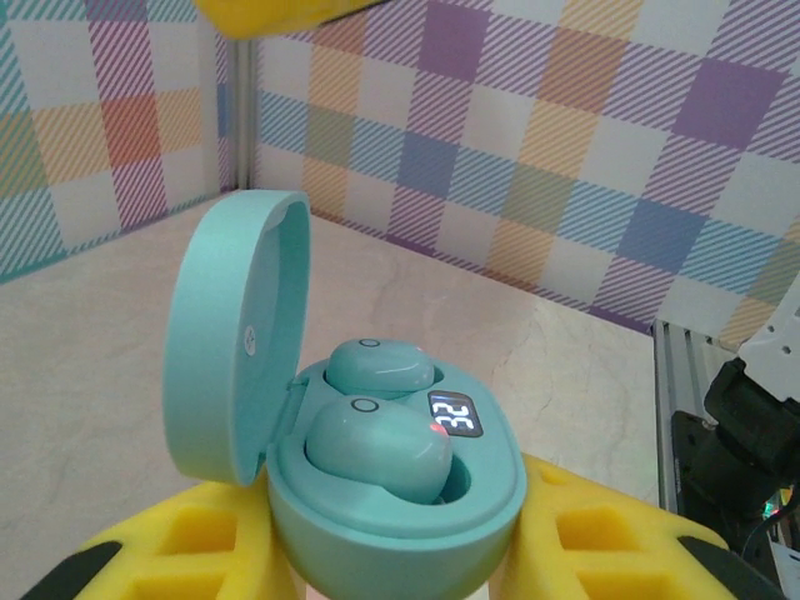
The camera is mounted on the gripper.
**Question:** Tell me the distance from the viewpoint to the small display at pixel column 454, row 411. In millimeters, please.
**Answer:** ~83 mm

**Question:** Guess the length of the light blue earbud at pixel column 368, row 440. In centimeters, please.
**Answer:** ~2.0 cm

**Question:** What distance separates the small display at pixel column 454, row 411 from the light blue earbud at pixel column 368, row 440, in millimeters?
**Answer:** ~23 mm

